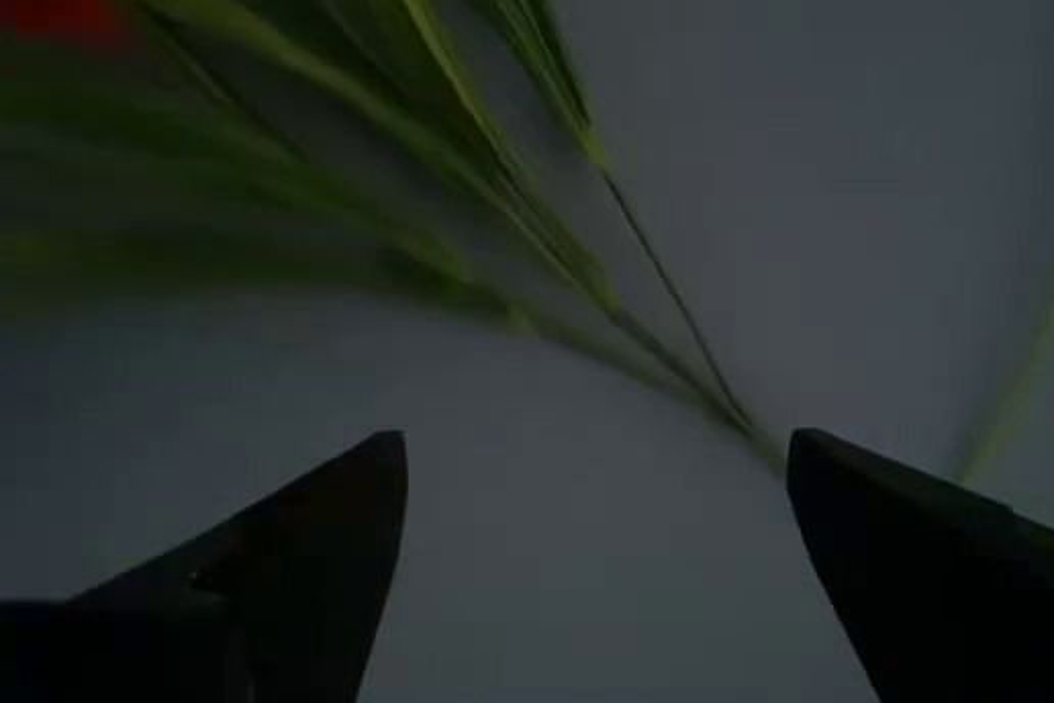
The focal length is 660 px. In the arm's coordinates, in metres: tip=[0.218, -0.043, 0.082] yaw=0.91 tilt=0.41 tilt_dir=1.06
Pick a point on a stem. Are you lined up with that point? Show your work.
Stem: pixel (1018, 387)
Spot straight below the gripper: (451, 321)
Offset right in the picture ≈ 0.252 m
Offset up in the picture ≈ -0.056 m
Picture right, in the arm's axes = (cos(yaw), sin(yaw)) = (cos(0.91), sin(0.91)) = (0.614, 0.790)
Picture up, in the arm's axes = (-sin(yaw), cos(yaw)) = (-0.790, 0.614)
Move = offset right · picture right + offset up · picture up = 0.252 · (0.614, 0.790) + (-0.056) · (-0.790, 0.614) = (0.199, 0.165) m
Target = tip + move = (0.218, -0.043) + (0.199, 0.165) = (0.417, 0.122) m
Length of the move = √(0.199² + 0.165²) = 0.259 m
Lined up (within 0.02 m)? 0.259 ≥ 0.02, so no
